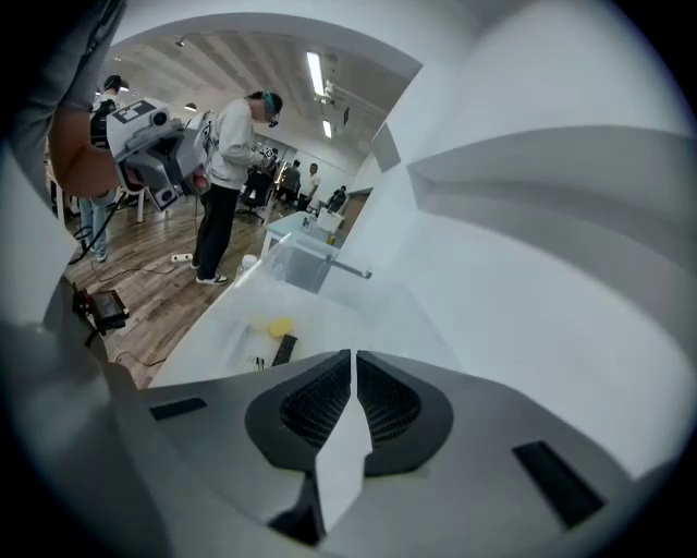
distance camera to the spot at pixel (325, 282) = 62.4 centimeters
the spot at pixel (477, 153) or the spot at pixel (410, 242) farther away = the spot at pixel (410, 242)
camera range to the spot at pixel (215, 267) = 135.8 centimeters
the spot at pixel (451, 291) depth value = 39.4 centimeters
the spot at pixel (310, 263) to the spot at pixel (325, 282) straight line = 10.6 centimeters
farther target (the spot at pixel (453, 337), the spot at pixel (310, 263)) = the spot at pixel (310, 263)
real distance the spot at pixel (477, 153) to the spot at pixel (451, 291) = 35.8 centimeters
